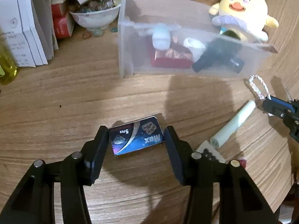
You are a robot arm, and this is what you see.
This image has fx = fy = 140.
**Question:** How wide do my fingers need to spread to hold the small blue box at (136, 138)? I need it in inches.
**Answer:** 1.1

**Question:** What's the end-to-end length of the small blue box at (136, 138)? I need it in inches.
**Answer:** 1.9

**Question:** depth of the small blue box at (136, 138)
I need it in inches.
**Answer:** 4.7

